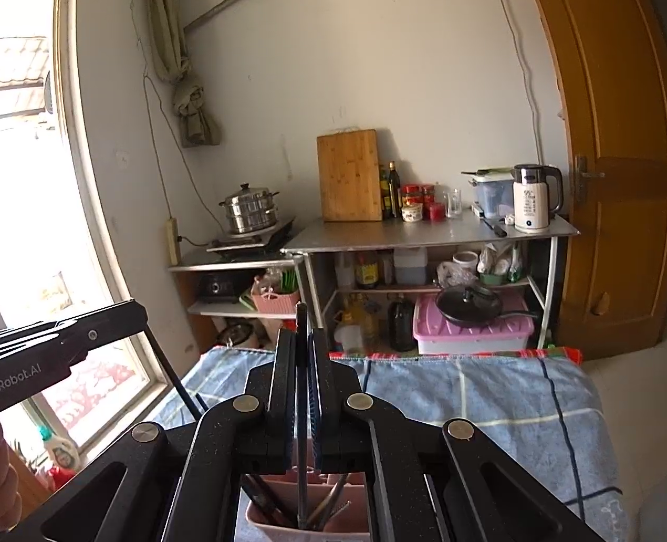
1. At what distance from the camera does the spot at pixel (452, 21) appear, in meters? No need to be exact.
1.1 metres
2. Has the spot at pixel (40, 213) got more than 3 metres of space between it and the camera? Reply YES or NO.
NO
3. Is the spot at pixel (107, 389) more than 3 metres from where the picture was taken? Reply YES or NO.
NO
